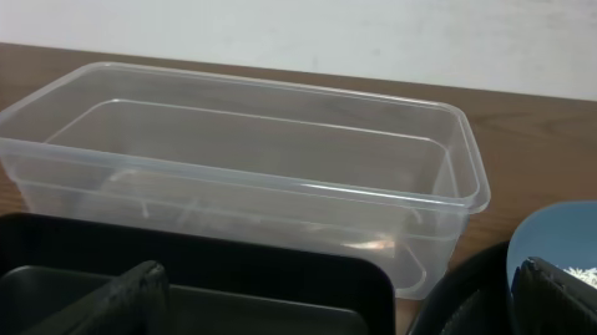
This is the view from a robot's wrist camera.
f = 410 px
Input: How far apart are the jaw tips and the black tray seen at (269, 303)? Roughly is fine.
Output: approximately 20 centimeters
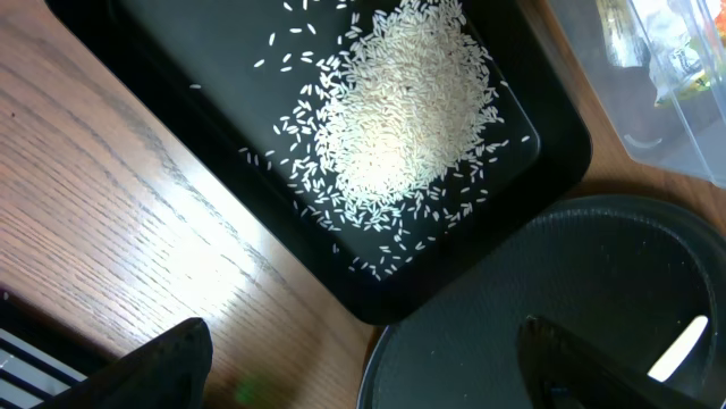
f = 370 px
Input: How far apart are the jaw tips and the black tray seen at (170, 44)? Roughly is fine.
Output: approximately 21 centimeters
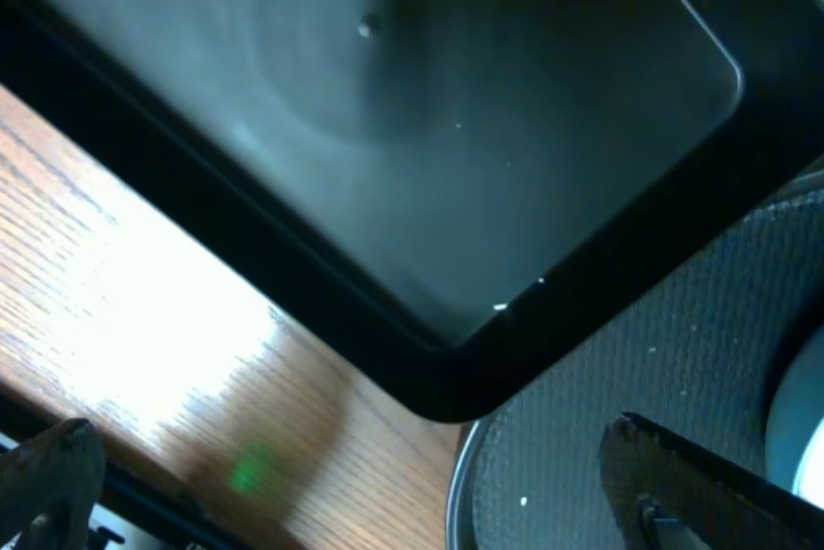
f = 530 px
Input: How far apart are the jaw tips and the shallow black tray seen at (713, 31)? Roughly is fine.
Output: approximately 20 centimeters
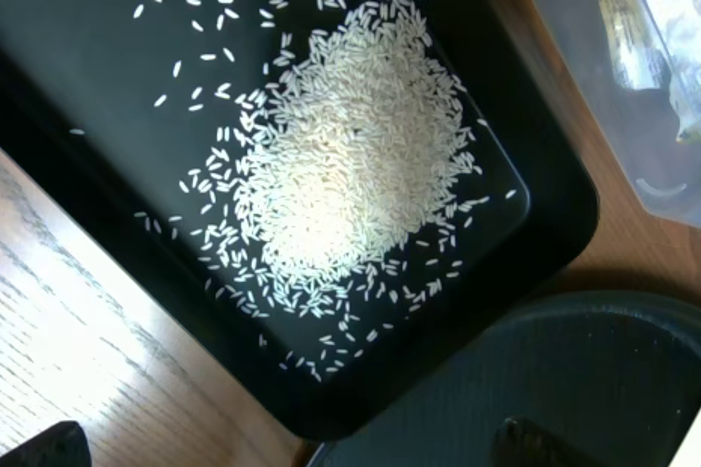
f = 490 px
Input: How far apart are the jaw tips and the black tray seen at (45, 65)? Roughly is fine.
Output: approximately 21 centimeters
